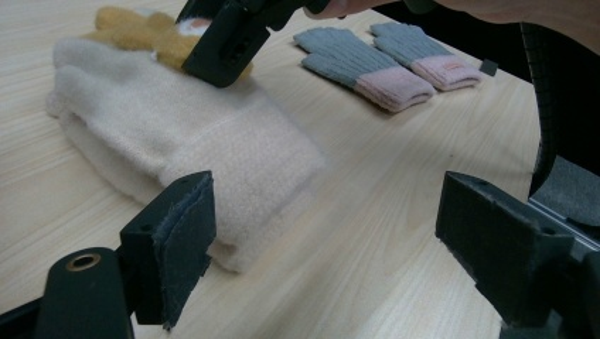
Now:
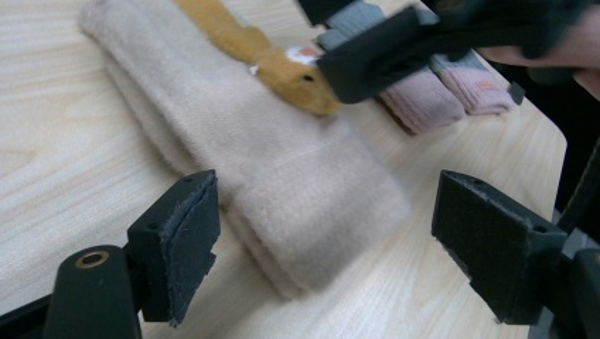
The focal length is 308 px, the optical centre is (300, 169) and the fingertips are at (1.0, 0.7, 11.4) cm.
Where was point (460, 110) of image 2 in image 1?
[428, 87]
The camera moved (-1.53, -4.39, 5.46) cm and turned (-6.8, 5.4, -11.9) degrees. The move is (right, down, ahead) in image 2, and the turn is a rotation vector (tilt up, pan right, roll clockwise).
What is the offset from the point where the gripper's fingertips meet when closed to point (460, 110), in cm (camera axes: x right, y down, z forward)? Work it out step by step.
Same point in image 1: (428, 87)
Lens distortion: small
Without the rotation = (428, 87) rotated by (6.8, -5.4, 11.9) degrees = (417, 76)
Parallax in x = 417 − 460 = -43 px
Pixels from centre = 417 − 300 = 117 px
Depth = (focal length × move right − pixels from centre × move ahead) / parallax = (308 × (-1.53) − 117 × 5.46) / (-43) = (-471.24 − 638.82) / (-43) = -1110.06 / (-43) = 25.8 cm
Right of the camera = (x − centre x) × depth / focal length = (460 − 300) × 25.8 / 308 = 13.4 cm
Down from the camera = (y − centre y) × depth / focal length = (110 − 169) × 25.8 / 308 = -4.9 cm
From the fingertips = (right, down, depth) − fingertips = (13.4, -4.9, 25.8) − (1.0, 0.7, 11.4) = (12.4, -5.6, 14.4) cm
Between the fingers? no
